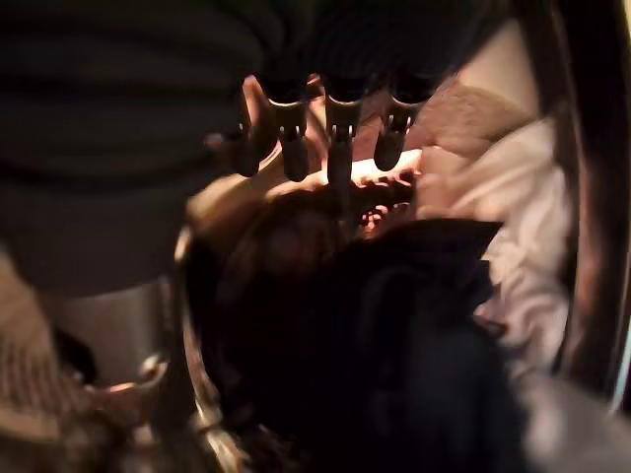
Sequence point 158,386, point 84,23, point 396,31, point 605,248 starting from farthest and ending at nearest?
point 605,248
point 158,386
point 396,31
point 84,23

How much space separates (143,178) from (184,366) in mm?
76

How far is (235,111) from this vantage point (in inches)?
2.44

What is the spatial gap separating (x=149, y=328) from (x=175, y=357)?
0.03 metres

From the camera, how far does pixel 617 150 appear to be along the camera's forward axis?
147mm

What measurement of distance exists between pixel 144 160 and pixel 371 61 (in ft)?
0.17

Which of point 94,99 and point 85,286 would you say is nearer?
point 94,99

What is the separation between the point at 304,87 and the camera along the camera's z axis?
11.1 centimetres

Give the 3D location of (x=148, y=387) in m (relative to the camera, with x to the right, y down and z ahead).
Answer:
(-0.045, 0.040, 0.093)

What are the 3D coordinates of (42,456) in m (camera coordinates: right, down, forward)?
(-0.083, 0.066, 0.100)

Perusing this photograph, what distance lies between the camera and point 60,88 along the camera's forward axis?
0.04 meters

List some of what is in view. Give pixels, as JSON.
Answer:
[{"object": "dark garment", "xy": [413, 325]}, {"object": "white cloth", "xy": [514, 217]}]

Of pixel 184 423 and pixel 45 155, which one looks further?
pixel 184 423

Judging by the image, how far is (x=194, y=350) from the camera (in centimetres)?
16.1

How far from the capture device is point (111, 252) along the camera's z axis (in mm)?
70

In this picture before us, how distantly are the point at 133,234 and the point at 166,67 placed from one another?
0.04 m

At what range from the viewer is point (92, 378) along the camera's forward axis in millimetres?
88

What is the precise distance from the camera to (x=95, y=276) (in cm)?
7.2
